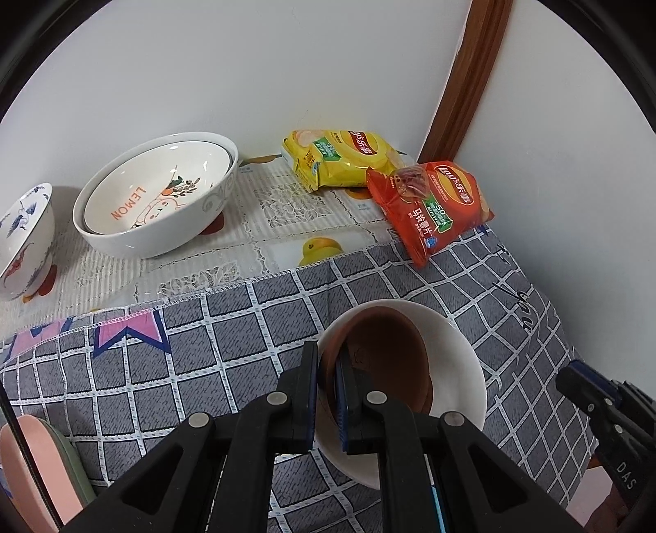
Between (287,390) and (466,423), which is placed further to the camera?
(287,390)

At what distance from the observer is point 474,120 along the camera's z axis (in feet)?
1.240

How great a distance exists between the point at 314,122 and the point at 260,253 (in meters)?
0.264

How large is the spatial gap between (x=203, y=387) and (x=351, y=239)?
20.1cm

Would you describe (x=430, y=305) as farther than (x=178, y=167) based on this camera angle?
No

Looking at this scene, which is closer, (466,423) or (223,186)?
(466,423)

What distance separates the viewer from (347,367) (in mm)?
98

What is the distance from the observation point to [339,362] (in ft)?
0.336

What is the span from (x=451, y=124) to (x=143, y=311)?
0.616 metres

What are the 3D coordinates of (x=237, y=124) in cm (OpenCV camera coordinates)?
(-12.4, -23.3, 29.5)

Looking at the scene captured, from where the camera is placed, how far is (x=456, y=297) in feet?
0.796

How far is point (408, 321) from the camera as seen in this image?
0.132 metres

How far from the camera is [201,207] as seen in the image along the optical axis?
18.5 centimetres

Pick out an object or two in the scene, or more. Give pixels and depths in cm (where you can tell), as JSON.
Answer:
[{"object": "white bowl", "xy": [463, 349], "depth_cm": 15.6}, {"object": "yellow chip bag", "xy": [340, 160], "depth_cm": 28.7}, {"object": "small brown dish", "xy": [386, 353], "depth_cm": 13.9}, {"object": "blue-patterned bowl", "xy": [25, 238]}, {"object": "pink plate", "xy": [56, 470]}]

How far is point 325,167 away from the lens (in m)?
0.279

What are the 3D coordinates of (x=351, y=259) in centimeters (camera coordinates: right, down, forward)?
(2.7, -2.6, 24.6)

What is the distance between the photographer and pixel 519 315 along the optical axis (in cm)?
23.3

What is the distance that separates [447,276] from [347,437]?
25.3 cm
